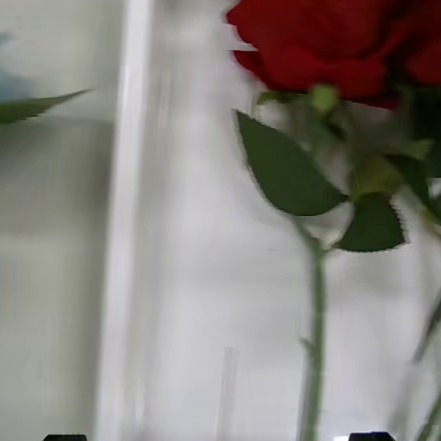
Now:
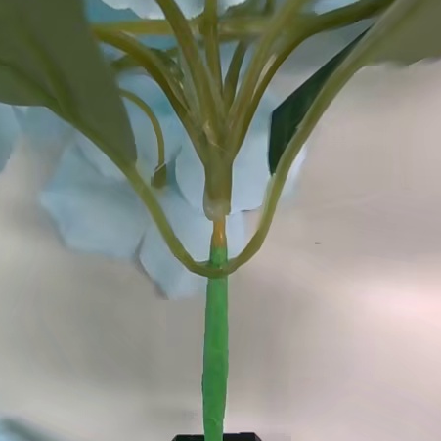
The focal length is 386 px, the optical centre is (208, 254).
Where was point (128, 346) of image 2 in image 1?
out of view
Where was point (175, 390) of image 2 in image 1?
out of view
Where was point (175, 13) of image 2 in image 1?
out of view
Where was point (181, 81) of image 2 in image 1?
out of view
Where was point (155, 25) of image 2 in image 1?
out of view
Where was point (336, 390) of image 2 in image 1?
out of view
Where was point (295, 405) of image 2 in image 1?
out of view
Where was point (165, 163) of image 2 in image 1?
out of view
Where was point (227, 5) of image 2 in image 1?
out of view
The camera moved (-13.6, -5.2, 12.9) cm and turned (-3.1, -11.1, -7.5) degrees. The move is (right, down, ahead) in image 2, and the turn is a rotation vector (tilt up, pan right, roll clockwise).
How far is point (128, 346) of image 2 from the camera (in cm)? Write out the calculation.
Same point in image 1: out of view, so can't triangulate
Estimated depth ≈ 13.0 cm
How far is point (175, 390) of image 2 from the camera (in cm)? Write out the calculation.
Same point in image 1: out of view, so can't triangulate
Estimated depth ≈ 12.9 cm
